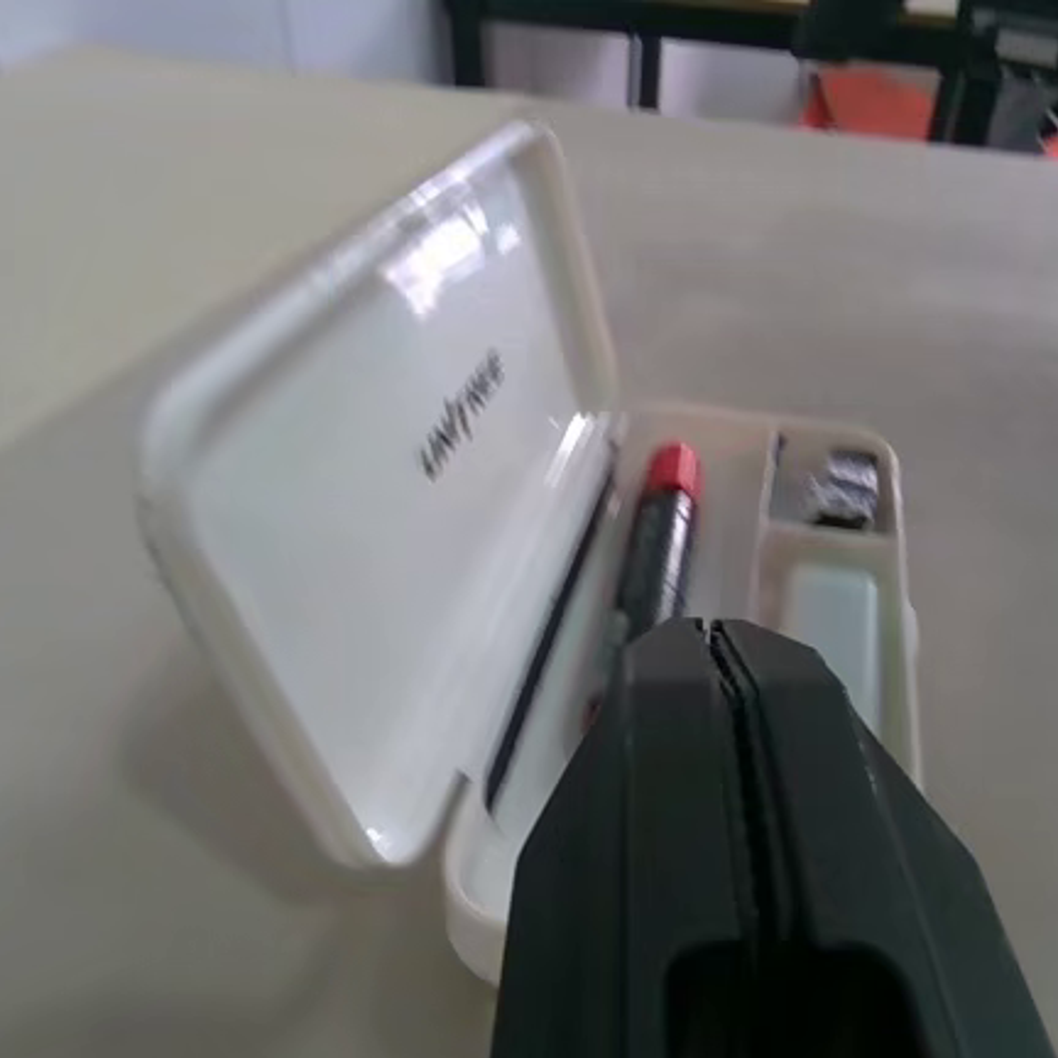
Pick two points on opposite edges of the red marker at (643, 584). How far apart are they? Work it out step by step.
Physical size ≈ 1.7 cm
Endpoints: (618, 578), (685, 594)
Size in pixels = √((685 - 618)² + (594 - 578)²) = 69 px
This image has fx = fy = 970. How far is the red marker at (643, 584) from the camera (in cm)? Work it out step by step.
Depth = focal length · physical size / size in pixels = 970 · 1.7 / 69 = 23.9 cm
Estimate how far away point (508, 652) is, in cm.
20.6
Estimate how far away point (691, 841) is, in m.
0.063
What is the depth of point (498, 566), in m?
0.220
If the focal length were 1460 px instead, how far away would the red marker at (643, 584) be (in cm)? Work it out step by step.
Depth = focal length · physical size / size in pixels = 1460 · 1.7 / 69 = 36.0 cm
